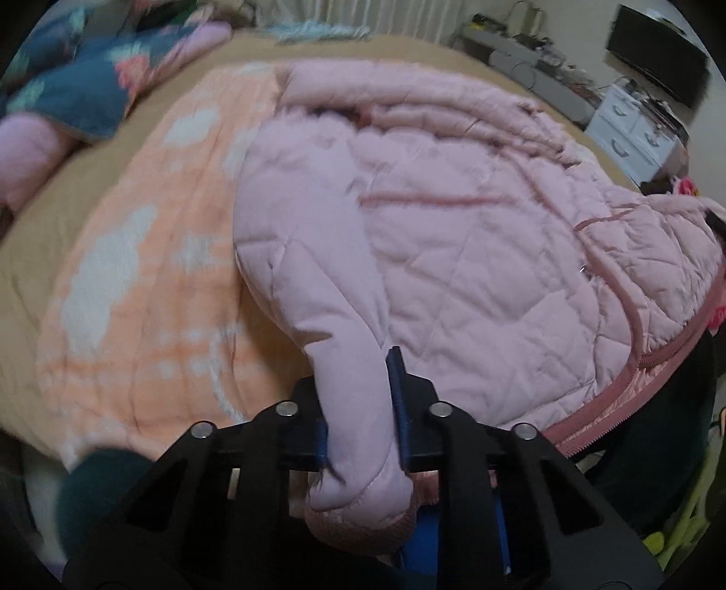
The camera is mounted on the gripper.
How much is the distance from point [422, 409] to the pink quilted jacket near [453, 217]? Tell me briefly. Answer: Approximately 146 mm.
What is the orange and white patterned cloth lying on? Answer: The orange and white cloth is lying on the tan surface of the bed.
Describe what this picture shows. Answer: A black gripper is at the sleeve of a pink quilted jacket spread out on a bed, with pillows and furniture in the background.
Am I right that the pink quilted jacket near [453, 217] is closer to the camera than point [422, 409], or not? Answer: no
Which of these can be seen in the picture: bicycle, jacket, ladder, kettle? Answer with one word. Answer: Jacket
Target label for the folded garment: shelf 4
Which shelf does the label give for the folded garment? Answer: Shelf 4
